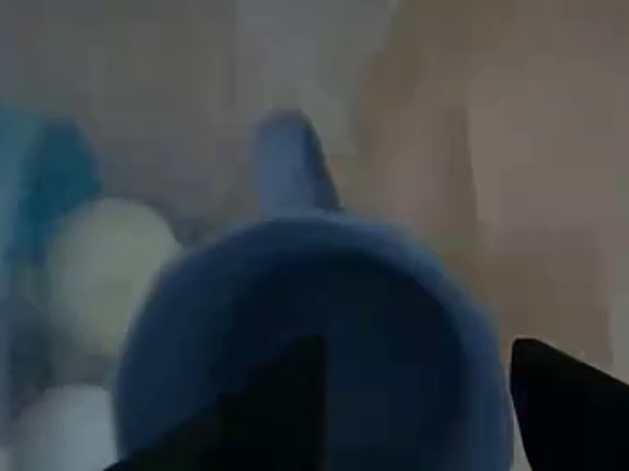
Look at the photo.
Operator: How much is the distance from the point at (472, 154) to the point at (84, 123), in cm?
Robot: 16.1
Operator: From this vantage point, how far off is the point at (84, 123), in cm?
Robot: 25.1
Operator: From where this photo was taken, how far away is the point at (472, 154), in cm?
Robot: 21.5
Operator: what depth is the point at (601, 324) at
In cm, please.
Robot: 19.9
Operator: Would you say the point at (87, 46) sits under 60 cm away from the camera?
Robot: yes
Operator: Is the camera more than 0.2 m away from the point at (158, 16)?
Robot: yes
